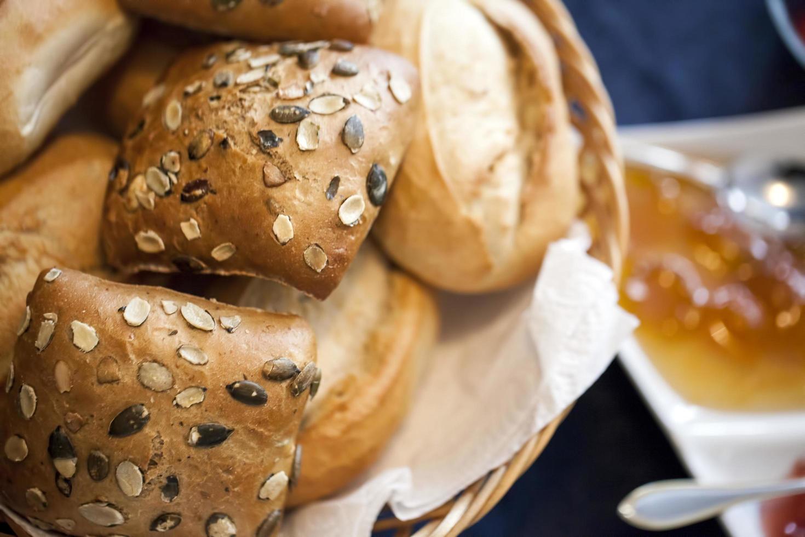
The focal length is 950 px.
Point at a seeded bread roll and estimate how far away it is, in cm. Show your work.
Location: (262, 163)
Opposite edges: (105, 236), (417, 86)
Apparent span = √((417 − 105)² + (236 − 86)²) = 346 px
True span ≈ 9.3 cm
Distance from the camera = focal length × true span ÷ apparent span = 950 × 9.3 ÷ 346 = 25.5 cm
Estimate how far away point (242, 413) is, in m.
0.240
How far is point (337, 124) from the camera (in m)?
0.255
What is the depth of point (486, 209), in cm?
28.7
